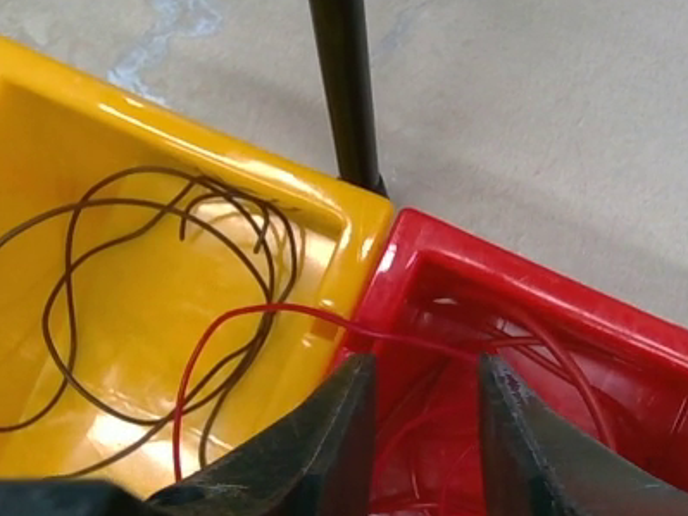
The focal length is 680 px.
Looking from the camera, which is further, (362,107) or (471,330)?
(471,330)

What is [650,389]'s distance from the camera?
0.730 ft

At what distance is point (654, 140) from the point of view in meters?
0.235

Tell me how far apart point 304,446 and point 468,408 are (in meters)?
0.151

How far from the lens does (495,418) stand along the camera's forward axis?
0.106 m

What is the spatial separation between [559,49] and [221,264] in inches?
5.79

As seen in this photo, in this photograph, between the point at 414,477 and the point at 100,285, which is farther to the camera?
the point at 100,285

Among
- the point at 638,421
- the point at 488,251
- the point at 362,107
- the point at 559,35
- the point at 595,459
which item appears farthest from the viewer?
the point at 559,35

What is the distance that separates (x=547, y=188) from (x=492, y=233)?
2.6 centimetres

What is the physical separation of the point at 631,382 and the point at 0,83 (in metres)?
0.211

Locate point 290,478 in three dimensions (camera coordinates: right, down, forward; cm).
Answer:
(-0.6, 2.6, 8.0)

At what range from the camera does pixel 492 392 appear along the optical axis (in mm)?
115

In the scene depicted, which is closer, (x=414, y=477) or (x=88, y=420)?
(x=414, y=477)

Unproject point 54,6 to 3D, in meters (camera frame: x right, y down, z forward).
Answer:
(-0.110, -0.097, 0.280)

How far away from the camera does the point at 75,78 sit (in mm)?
189

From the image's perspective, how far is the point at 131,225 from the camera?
0.853 feet

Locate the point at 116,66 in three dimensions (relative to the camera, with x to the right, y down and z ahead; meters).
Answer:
(-0.086, -0.073, 0.274)

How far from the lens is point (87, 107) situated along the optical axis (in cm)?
18.7

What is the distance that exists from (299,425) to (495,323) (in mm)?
141

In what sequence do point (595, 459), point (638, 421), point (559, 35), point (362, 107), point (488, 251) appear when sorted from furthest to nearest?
point (559, 35)
point (638, 421)
point (362, 107)
point (488, 251)
point (595, 459)

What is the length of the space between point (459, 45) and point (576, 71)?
44mm

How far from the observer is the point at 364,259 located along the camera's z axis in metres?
0.172

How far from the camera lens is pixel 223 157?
0.181 meters
